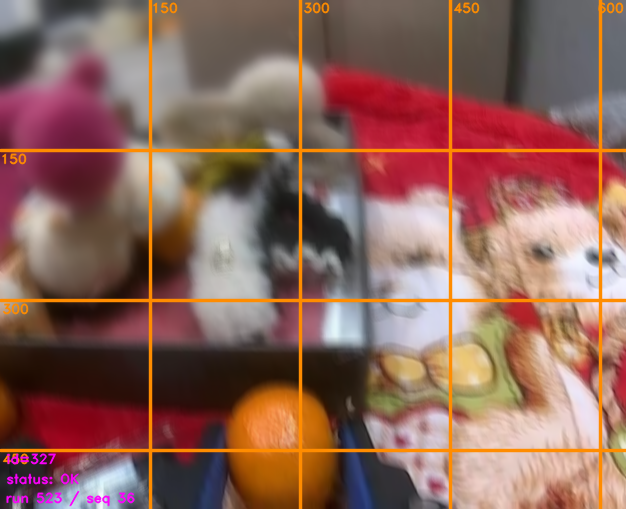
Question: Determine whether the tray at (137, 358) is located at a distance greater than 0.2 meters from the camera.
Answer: no

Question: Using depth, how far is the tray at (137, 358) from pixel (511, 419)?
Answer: 0.132 meters

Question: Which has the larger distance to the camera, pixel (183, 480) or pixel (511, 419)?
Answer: pixel (511, 419)

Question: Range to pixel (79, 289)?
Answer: 0.153 meters

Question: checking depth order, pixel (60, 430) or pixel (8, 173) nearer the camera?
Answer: pixel (60, 430)

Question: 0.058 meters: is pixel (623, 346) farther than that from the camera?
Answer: yes

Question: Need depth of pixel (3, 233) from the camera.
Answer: 0.158 meters

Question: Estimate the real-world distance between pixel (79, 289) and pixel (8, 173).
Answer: 0.095 meters

